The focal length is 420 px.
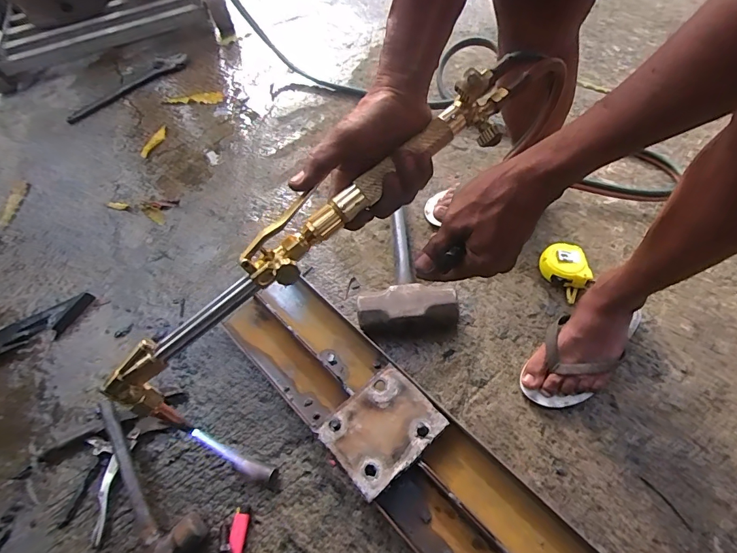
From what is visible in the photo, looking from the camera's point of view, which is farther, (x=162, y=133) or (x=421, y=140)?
(x=162, y=133)

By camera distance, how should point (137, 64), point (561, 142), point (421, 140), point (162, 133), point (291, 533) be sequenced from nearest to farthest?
1. point (561, 142)
2. point (421, 140)
3. point (291, 533)
4. point (162, 133)
5. point (137, 64)

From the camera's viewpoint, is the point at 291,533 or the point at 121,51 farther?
the point at 121,51

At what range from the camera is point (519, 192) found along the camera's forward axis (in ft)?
1.035

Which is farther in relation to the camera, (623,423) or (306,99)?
(306,99)

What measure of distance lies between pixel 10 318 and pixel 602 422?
0.996 meters

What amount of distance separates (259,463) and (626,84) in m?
0.579

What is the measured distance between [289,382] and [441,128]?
0.443 m

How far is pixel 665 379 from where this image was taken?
0.600 metres

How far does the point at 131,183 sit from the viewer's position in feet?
3.137

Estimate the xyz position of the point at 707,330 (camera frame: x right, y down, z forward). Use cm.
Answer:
(54.6, 8.7, 65.1)

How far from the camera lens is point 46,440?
644mm

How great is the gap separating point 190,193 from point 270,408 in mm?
534

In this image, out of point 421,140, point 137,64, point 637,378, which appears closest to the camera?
point 421,140

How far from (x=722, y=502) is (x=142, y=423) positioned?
0.793 meters

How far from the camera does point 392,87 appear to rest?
0.356m

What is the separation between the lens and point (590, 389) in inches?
22.85

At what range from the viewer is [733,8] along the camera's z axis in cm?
22.2

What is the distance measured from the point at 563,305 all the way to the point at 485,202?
17.29 inches

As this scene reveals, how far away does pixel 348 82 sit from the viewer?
43.00 inches

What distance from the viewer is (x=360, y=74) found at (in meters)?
1.101

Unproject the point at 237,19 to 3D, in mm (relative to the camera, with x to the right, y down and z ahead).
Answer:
(-390, -771, 1283)

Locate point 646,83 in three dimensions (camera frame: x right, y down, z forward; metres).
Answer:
(0.178, -0.123, 0.259)
